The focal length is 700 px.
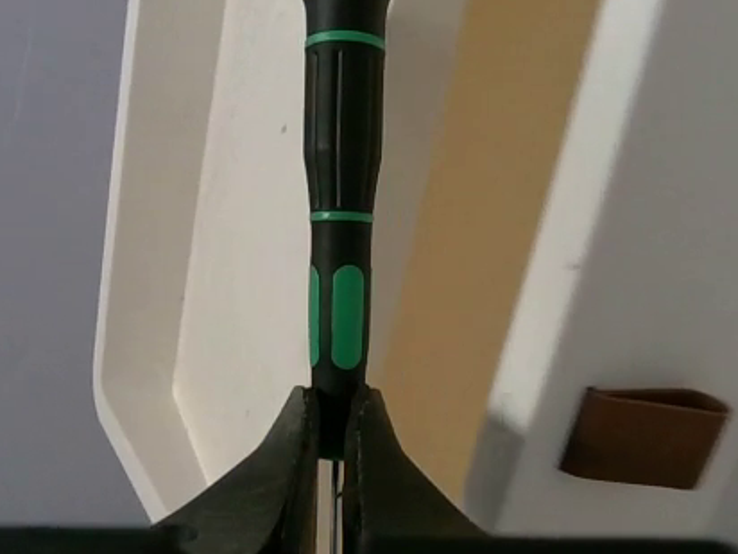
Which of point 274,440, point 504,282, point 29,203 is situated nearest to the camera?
point 274,440

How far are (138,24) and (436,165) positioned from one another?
0.599 feet

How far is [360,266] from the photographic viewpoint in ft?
0.446

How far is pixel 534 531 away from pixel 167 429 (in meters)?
0.226

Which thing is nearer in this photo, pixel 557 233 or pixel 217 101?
pixel 557 233

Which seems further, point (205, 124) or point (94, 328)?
point (94, 328)

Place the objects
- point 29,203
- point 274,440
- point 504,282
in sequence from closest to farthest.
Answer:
point 274,440
point 504,282
point 29,203

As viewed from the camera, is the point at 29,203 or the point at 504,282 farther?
the point at 29,203

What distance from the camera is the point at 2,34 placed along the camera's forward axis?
0.622 meters

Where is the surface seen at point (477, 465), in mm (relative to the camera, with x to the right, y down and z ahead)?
(24, 42, 153)

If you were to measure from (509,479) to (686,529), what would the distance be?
0.210 ft

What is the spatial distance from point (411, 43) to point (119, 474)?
777 millimetres

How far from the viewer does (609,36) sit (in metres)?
0.127

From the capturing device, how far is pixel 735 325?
15.4 cm

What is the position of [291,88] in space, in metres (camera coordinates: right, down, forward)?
(-0.025, -0.059, 0.227)

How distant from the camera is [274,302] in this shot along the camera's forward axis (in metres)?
0.231

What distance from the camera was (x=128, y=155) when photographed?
32.3 centimetres

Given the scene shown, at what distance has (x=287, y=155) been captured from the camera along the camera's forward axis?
0.228 metres

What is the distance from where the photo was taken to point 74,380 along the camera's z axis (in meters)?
0.758

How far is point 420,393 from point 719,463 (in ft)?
0.267

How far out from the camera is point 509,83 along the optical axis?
0.616 feet

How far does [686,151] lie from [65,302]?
2.302 feet

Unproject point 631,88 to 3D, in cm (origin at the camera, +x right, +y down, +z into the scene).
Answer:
(4.6, -3.3, 12.3)
